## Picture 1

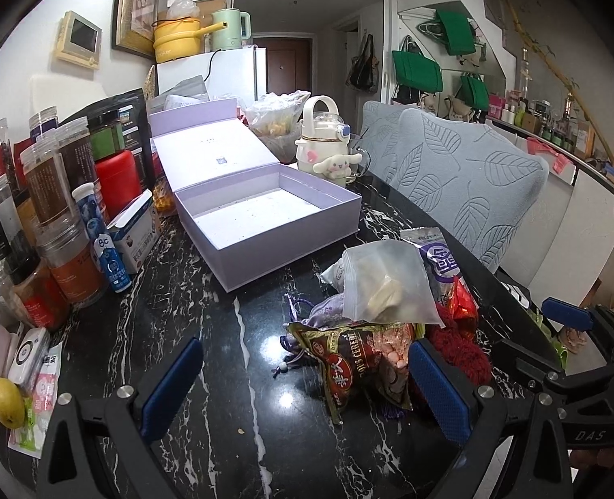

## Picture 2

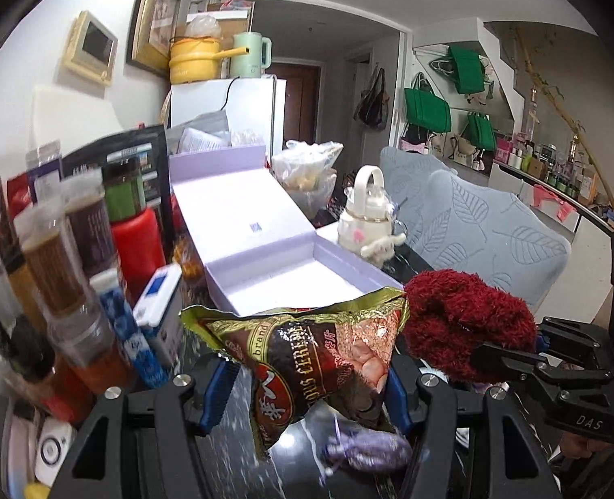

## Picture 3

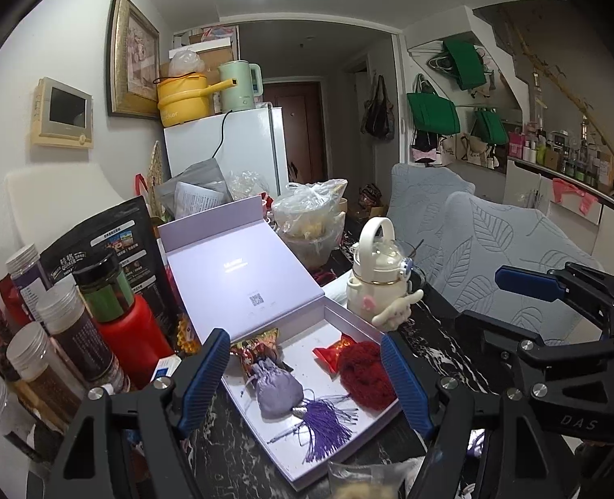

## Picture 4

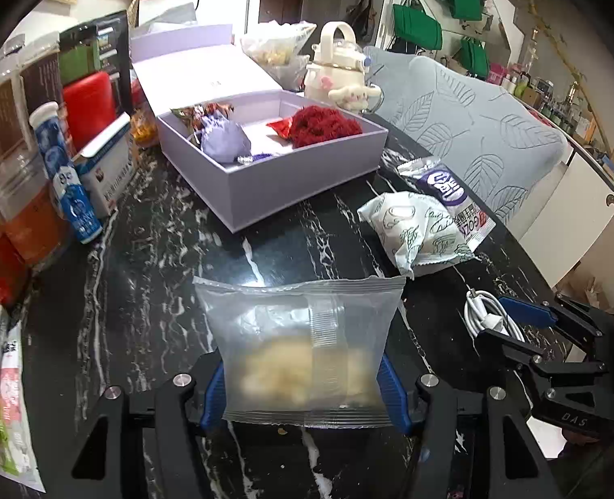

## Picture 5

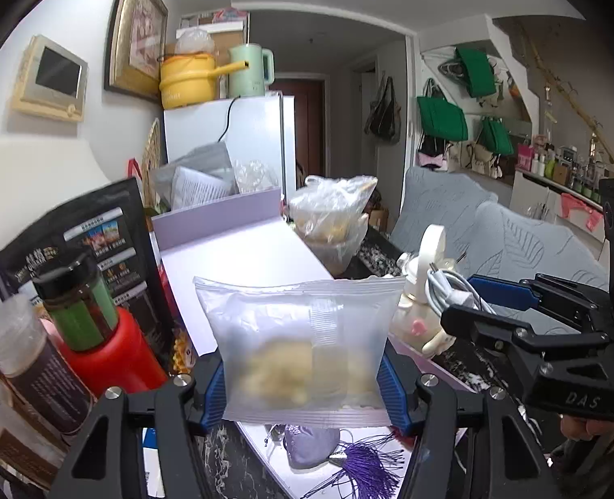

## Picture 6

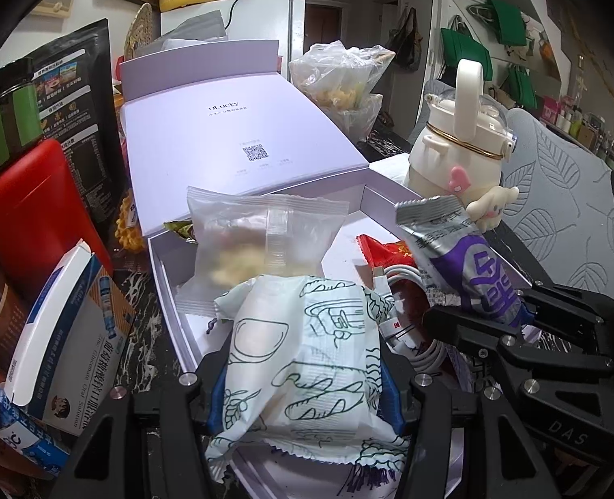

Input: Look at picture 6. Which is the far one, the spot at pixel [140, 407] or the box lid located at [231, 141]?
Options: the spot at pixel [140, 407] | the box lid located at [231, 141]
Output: the box lid located at [231, 141]
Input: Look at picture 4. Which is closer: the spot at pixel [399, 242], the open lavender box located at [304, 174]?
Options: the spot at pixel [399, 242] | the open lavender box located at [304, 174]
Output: the spot at pixel [399, 242]
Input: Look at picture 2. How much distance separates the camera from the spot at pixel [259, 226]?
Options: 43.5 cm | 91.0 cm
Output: 43.5 cm
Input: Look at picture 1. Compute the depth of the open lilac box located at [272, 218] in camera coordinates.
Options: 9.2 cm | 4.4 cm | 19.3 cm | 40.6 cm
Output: 40.6 cm
